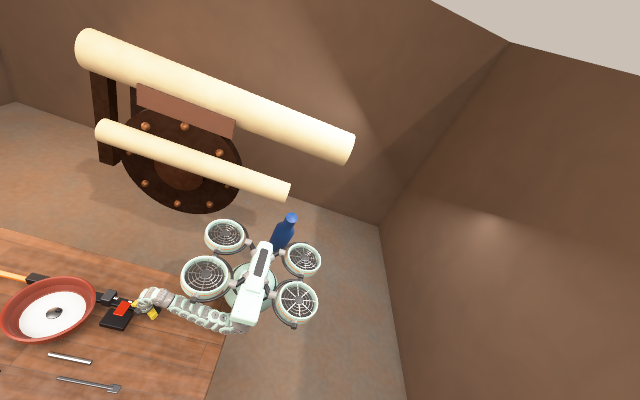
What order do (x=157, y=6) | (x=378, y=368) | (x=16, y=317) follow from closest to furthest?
(x=16, y=317) → (x=378, y=368) → (x=157, y=6)

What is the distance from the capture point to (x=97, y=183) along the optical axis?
3039 mm

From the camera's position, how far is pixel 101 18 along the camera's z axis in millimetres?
2911

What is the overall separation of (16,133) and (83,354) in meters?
3.320

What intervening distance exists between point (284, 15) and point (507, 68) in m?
2.300

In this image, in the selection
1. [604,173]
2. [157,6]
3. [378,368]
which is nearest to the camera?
[604,173]

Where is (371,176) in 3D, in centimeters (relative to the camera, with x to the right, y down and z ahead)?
(72.6, -33.1, 387.1)

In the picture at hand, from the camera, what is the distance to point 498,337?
1891 mm

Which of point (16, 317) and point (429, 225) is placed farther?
point (429, 225)

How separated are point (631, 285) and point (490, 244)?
2.917 feet

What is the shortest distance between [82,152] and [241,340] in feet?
9.700

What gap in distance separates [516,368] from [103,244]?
3.409 meters

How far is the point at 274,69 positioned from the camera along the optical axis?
3.112 meters

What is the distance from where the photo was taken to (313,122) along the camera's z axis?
2118 mm

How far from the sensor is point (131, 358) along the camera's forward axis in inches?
54.23

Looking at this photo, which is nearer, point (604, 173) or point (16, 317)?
point (16, 317)

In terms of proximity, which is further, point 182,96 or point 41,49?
point 41,49

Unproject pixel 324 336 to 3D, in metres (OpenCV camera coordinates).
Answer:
(0.044, 1.335, 2.684)

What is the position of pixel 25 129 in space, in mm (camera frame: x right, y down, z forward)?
(-3469, -830, 3233)

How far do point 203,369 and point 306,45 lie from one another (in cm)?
300.2

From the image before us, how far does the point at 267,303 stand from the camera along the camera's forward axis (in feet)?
5.425

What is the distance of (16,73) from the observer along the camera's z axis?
330.2 cm

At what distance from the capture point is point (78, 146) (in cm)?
334.1
